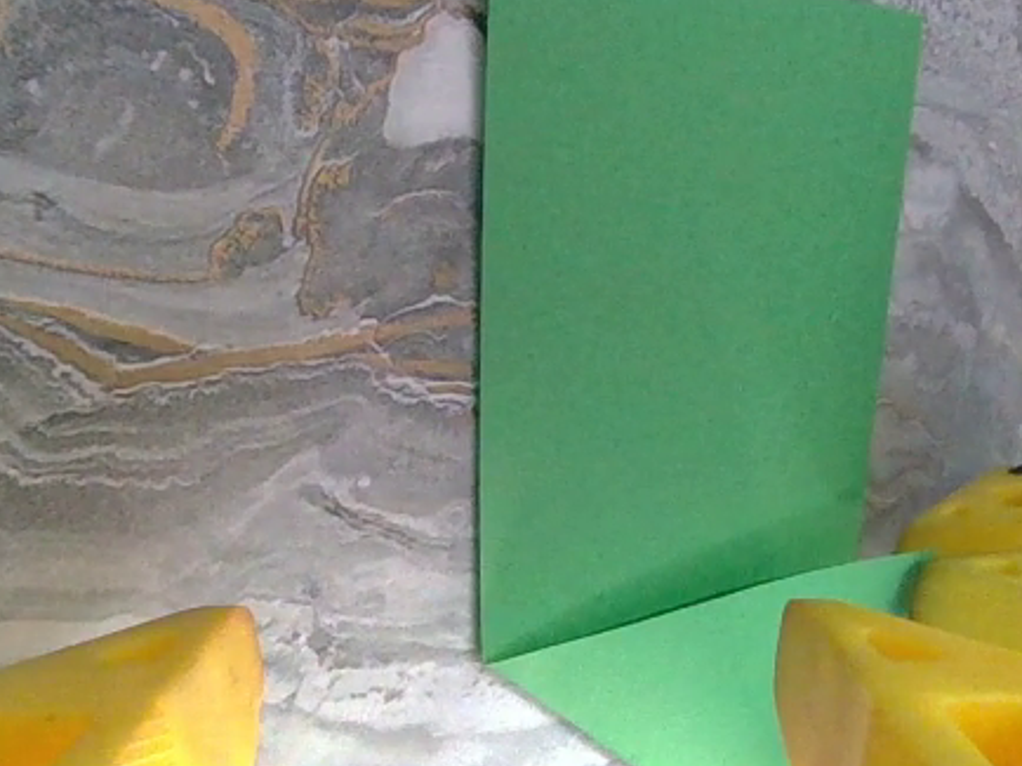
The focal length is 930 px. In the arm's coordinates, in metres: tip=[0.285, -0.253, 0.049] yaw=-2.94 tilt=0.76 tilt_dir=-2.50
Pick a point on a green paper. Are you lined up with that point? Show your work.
Green paper: pixel (669, 689)
Going straight down, the gripper lands at: (337, 550)
Offset right in the picture ≈ 0.065 m
Offset up in the picture ≈ -0.044 m
Picture right, in the arm's axes = (cos(yaw), sin(yaw)) = (cos(-2.94), sin(-2.94)) = (-0.980, -0.200)
Picture up, in the arm's axes = (-sin(yaw), cos(yaw)) = (0.200, -0.980)
Move = offset right × picture right + offset up × picture up = 0.065 × (-0.980, -0.200) + (-0.044) × (0.200, -0.980) = (-0.073, 0.030) m
Goal = tip + move = (0.285, -0.253) + (-0.073, 0.030) = (0.212, -0.223) m
Distance to move = √((-0.073)² + 0.030²) = 0.079 m
Lined up (within 0.02 m)? 0.079 ≥ 0.02, so no
